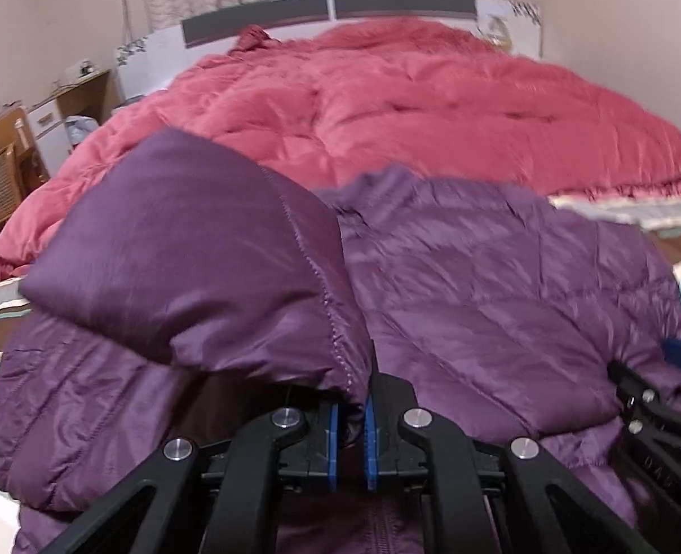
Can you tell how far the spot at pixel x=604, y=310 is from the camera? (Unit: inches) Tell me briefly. About 6.7 inches.
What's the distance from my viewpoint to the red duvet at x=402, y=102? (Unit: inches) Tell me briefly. About 21.7 inches.
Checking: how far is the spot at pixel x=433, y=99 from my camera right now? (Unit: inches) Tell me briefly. Maybe 22.3 inches.
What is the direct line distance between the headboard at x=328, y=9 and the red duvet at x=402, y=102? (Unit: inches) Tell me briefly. It comes to 65.2 inches.
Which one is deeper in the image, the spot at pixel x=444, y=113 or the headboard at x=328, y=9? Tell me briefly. The more distant is the headboard at x=328, y=9.
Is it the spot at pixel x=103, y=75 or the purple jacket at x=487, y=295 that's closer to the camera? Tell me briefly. The closer one is the purple jacket at x=487, y=295.
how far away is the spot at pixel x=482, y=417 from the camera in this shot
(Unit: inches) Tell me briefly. About 5.3 inches.
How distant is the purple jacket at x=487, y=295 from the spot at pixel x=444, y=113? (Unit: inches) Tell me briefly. I'd say 17.9 inches.
